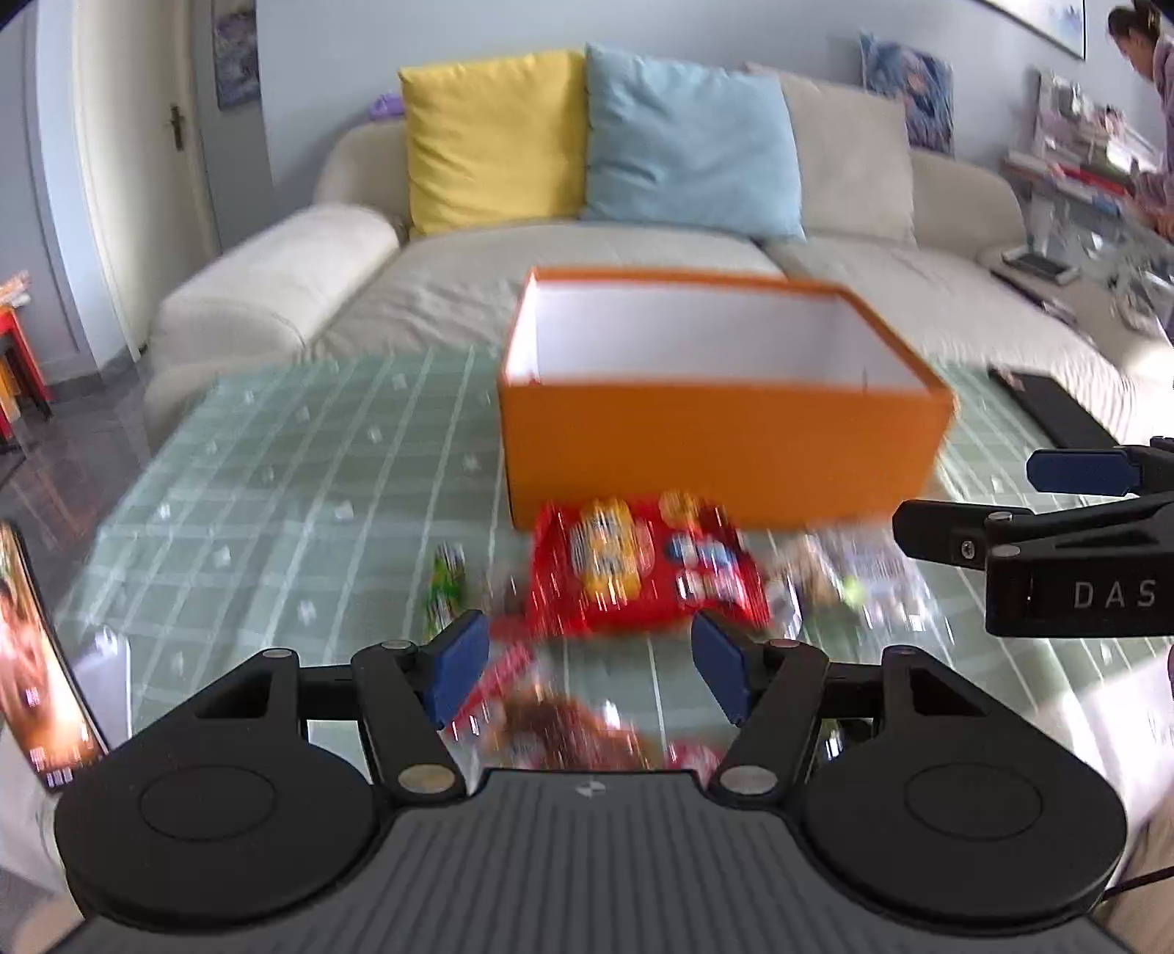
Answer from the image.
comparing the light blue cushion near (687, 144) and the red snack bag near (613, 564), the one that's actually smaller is the red snack bag.
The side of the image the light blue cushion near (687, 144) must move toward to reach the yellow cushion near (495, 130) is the left.
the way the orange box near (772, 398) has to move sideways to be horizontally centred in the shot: left.
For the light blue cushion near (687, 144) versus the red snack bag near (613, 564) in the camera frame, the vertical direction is up.
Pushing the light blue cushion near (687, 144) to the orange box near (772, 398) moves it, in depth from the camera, closer
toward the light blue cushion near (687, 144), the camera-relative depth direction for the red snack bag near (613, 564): farther
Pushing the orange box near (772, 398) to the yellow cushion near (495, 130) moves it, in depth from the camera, farther
